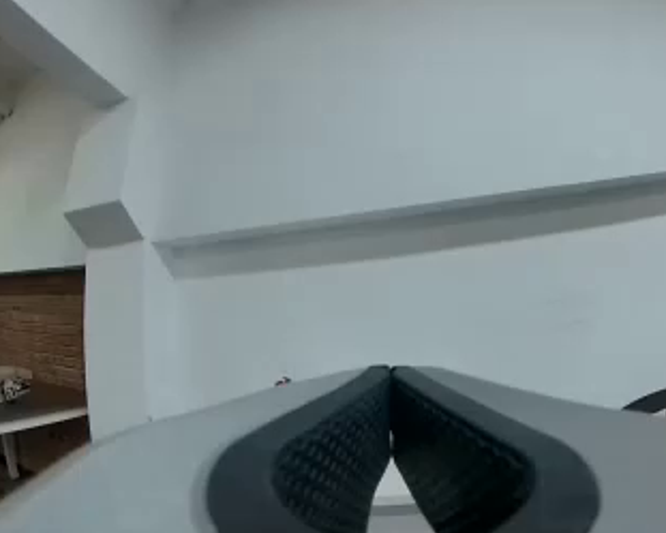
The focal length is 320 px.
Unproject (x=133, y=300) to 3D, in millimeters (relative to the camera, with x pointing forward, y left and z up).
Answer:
(1389, 891, -173)

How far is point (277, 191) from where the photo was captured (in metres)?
1.29

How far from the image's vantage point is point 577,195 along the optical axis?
112.3 centimetres

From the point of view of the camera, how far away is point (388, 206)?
45.70 inches

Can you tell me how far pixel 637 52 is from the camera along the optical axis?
90.8 cm

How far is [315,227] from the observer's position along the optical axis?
1.37 metres

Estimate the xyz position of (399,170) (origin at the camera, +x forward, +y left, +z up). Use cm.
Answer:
(116.5, -24.8, 36.6)

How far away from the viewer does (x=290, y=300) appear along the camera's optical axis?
1.40 meters

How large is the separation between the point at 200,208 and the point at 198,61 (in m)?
0.90

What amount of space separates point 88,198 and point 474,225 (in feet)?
5.67

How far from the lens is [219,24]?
155.0 centimetres

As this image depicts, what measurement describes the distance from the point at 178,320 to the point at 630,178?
2.11 metres

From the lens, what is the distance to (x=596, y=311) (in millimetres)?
1058

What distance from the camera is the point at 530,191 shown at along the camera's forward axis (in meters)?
1.05

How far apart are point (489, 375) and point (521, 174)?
793 millimetres

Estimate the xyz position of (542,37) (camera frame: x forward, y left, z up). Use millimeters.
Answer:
(1051, -951, 1048)

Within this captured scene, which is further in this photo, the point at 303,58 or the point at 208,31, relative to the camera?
the point at 208,31

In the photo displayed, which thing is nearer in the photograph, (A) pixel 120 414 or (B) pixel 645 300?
(B) pixel 645 300

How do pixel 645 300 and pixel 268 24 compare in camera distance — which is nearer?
pixel 645 300

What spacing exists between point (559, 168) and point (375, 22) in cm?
111.1

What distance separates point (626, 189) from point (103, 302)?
2483 mm
